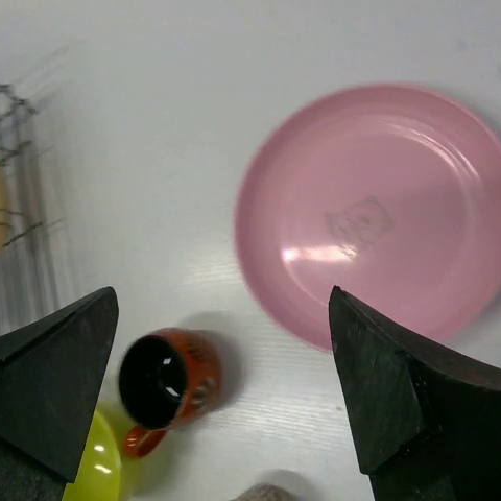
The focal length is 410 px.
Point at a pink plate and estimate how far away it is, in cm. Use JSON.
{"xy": [384, 195], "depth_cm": 30.7}
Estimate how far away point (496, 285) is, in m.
0.253
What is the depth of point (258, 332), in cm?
34.7
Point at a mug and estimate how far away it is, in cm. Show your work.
Pixel: (170, 376)
Endpoints: (121, 395), (220, 387)
Size in pixels = √((220 - 121)² + (395 - 387)²) = 99 px
True size ≈ 8.3 cm
Distance from the camera = focal length × true size / size in pixels = 410 × 8.3 / 99 = 34.4 cm
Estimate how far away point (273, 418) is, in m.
0.331
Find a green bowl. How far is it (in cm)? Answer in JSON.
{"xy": [108, 474], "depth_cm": 37.9}
